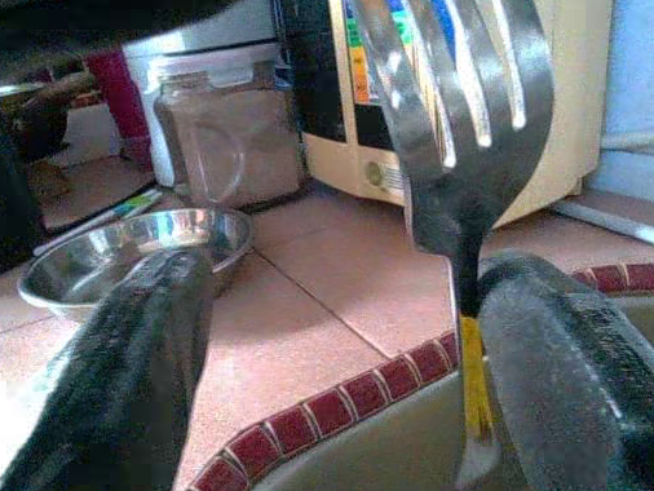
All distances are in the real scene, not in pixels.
Between the spot at pixel <98, 73> and the spot at pixel <494, 200>, the distance is 67.3 cm.
Between the spot at pixel <621, 163> and the spot at pixel <494, 200>, the more distant from the lens is the spot at pixel <621, 163>.
Of the spot at pixel <646, 85> and the spot at pixel <593, 302>, the more remote from the camera is the spot at pixel <646, 85>.
Of the spot at pixel <63, 273> and the spot at pixel <98, 73>, the shallower in depth is the spot at pixel <63, 273>.
From where the picture was taken, the spot at pixel <344, 485> is about 24.4 cm away.
